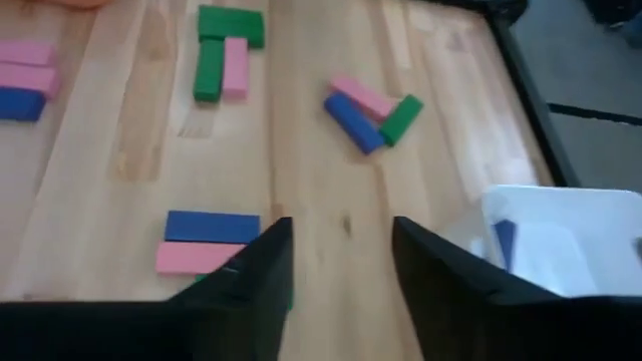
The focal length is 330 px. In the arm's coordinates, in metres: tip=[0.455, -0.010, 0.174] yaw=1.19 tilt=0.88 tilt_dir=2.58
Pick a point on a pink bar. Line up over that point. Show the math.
Pink bar: pixel (199, 258)
Spot straight below the gripper: (283, 305)
Offset right in the picture ~ -0.070 m
Offset up in the picture ~ 0.030 m
Picture right, in the arm's axes = (cos(yaw), sin(yaw)) = (cos(1.19), sin(1.19)) = (0.372, 0.928)
Picture up, in the arm's axes = (-sin(yaw), cos(yaw)) = (-0.928, 0.372)
Move = offset right * picture right + offset up * picture up = -0.070 * (0.372, 0.928) + 0.030 * (-0.928, 0.372) = (-0.054, -0.054) m
New position = tip + move = (0.455, -0.010) + (-0.054, -0.054) = (0.401, -0.064) m
Length of the move = sqrt((-0.054)**2 + (-0.054)**2) = 0.076 m
Lined up before moving (within 0.02 m)? 0.076 >= 0.02, so no
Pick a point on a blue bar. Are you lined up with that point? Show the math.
Blue bar: pixel (212, 226)
Spot straight below the gripper: (283, 305)
Offset right in the picture ~ -0.065 m
Offset up in the picture ~ 0.057 m
Picture right, in the arm's axes = (cos(yaw), sin(yaw)) = (cos(1.19), sin(1.19)) = (0.372, 0.928)
Picture up, in the arm's axes = (-sin(yaw), cos(yaw)) = (-0.928, 0.372)
Move = offset right * picture right + offset up * picture up = -0.065 * (0.372, 0.928) + 0.057 * (-0.928, 0.372) = (-0.077, -0.039) m
New position = tip + move = (0.455, -0.010) + (-0.077, -0.039) = (0.378, -0.049) m
Length of the move = sqrt((-0.077)**2 + (-0.039)**2) = 0.086 m
Lined up (within 0.02 m)? 0.086 >= 0.02, so no
